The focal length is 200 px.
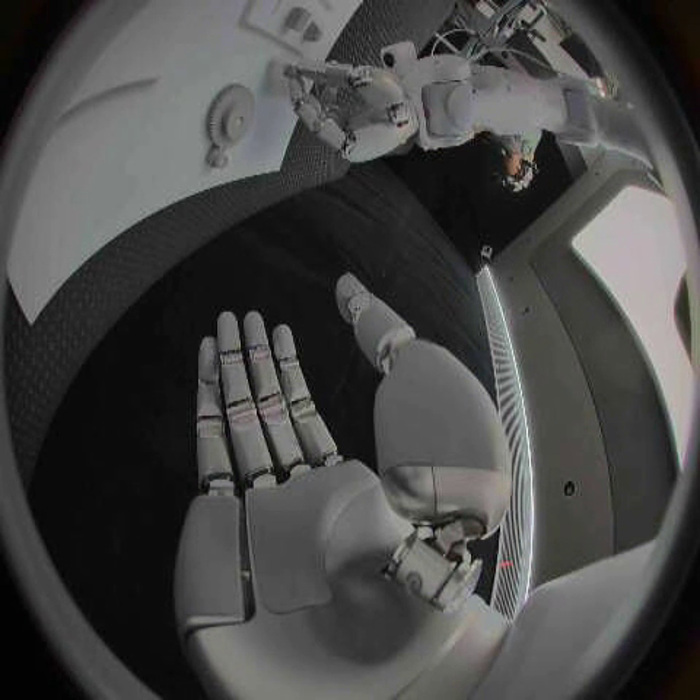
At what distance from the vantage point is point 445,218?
2467mm

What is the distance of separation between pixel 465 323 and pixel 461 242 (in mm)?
1528

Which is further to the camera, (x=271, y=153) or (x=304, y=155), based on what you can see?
(x=304, y=155)

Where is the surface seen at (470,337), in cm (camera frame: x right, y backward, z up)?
(120.0, -164.3, 9.1)

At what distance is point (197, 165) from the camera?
14.4cm

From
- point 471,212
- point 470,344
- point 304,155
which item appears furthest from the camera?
point 471,212

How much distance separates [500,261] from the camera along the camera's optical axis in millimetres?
2189

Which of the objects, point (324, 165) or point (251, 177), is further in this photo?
point (324, 165)

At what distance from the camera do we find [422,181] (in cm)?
231.8

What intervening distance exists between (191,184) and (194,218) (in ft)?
0.176

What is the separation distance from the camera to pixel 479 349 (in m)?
1.708

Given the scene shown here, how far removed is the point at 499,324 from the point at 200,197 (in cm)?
270.4

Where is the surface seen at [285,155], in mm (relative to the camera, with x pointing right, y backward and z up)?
(-114, -297, 299)

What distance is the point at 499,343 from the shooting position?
182.9 centimetres

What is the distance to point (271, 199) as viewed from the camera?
0.360 m

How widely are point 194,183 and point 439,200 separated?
315.0 cm

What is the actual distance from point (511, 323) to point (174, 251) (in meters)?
2.602

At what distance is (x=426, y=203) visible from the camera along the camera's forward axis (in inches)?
96.91

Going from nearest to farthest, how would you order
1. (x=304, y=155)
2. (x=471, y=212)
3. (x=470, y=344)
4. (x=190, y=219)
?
1. (x=190, y=219)
2. (x=304, y=155)
3. (x=470, y=344)
4. (x=471, y=212)

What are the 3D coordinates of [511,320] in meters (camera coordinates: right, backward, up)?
(1.880, -1.731, 0.265)

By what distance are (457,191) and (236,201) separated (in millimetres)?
3047

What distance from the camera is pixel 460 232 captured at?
2.484m

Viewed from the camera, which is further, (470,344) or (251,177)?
(470,344)
